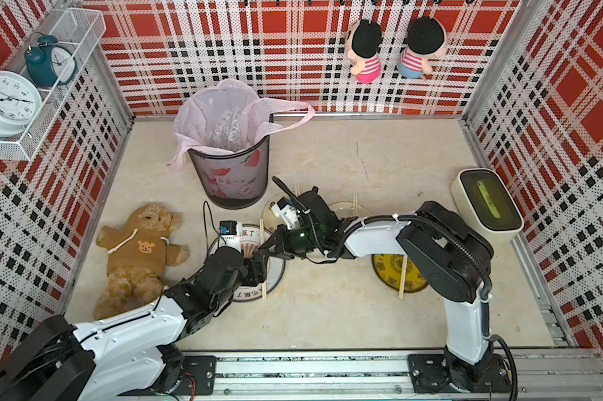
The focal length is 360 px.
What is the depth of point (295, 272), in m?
0.905
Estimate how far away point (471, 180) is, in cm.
98.9
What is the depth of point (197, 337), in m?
0.811
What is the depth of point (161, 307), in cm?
58.9
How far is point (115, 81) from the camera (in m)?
1.152
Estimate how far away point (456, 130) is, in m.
1.214
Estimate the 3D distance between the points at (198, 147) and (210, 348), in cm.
44.1
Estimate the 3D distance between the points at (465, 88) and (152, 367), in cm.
116.4
